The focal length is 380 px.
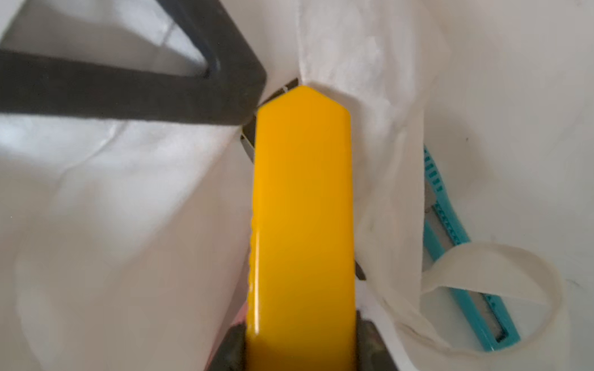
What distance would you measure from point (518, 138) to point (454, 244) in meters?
0.101

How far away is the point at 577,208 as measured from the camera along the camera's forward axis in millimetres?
287

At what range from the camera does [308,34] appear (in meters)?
0.096

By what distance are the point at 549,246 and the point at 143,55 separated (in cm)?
29.5

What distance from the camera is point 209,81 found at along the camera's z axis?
9.2cm

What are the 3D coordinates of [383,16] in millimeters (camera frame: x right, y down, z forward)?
(24, -44, 101)

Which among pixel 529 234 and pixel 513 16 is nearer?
pixel 529 234

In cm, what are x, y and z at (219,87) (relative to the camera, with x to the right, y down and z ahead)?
(-1.9, -2.3, 9.4)

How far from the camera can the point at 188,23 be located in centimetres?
8.5

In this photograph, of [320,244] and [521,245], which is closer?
[320,244]

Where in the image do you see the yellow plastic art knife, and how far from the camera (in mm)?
(299, 222), 93 mm

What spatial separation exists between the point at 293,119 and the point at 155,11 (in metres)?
0.041

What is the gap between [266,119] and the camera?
0.094 m

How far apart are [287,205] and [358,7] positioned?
0.053 meters

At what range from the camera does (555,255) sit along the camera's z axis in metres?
0.279

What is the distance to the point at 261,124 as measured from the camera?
9.4 centimetres

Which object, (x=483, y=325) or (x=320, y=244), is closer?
(x=320, y=244)

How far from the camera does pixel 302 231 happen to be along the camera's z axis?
9.2 cm
